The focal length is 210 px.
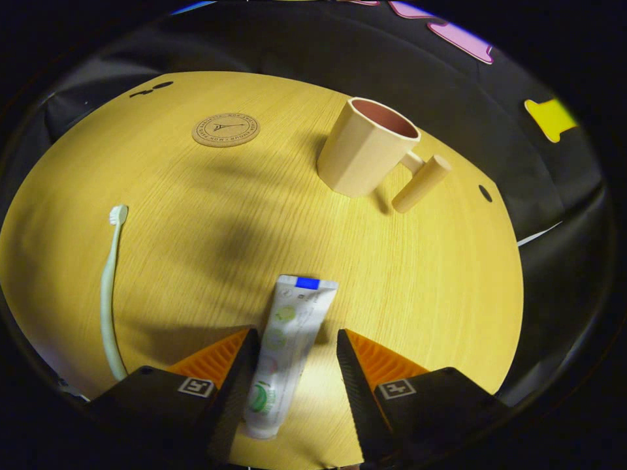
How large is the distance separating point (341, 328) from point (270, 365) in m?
0.071

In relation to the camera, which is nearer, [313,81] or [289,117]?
[289,117]

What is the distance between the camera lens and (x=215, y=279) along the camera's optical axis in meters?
0.151

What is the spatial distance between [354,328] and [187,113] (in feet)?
1.322

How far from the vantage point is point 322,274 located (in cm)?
17.8

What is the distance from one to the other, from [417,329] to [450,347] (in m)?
0.072

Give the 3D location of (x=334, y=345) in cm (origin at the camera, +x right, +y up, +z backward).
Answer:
(1.9, -10.3, -15.1)

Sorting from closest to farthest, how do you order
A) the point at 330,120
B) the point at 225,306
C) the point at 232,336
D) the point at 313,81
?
the point at 232,336
the point at 225,306
the point at 330,120
the point at 313,81

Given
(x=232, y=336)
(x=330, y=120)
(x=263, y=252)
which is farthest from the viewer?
(x=330, y=120)

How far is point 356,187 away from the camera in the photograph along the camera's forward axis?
214 mm

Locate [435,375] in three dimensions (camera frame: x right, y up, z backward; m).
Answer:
(0.058, -0.072, -0.062)

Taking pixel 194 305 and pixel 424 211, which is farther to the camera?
pixel 424 211

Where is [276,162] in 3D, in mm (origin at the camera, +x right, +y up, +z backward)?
(-41, 96, -226)

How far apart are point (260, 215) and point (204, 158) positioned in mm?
110

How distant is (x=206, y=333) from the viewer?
0.422ft

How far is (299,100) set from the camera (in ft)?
1.050

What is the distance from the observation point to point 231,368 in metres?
0.080

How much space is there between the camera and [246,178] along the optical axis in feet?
0.672

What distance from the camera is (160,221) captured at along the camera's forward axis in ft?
0.519

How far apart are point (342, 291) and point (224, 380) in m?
0.128

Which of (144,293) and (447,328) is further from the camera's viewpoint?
(447,328)

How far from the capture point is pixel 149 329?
0.372 ft
